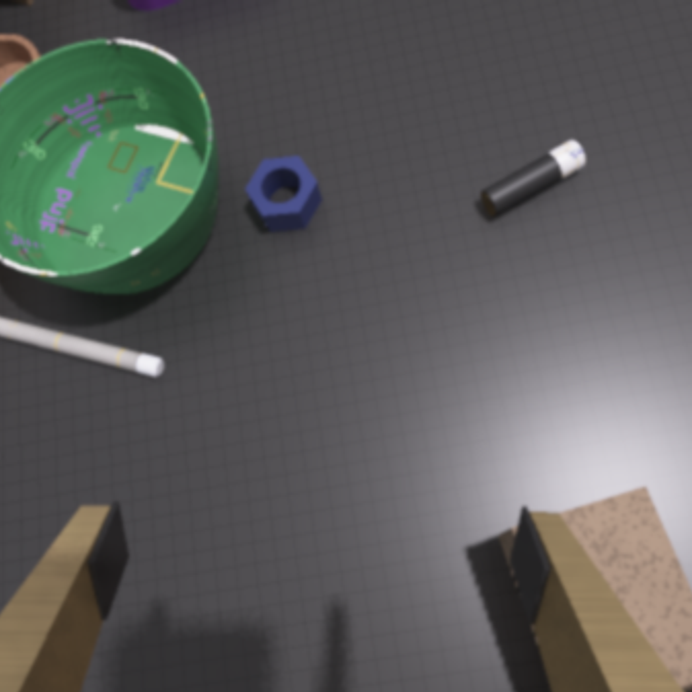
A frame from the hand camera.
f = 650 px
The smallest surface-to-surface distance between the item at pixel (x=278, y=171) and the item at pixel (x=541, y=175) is 8.1 cm.
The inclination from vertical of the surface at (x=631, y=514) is 90°.
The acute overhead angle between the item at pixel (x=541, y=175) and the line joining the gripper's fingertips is 29°.
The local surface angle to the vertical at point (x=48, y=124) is 16°.
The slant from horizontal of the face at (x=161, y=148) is 0°.
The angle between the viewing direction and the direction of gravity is 21°.
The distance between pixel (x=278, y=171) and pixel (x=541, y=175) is 13.0 cm.
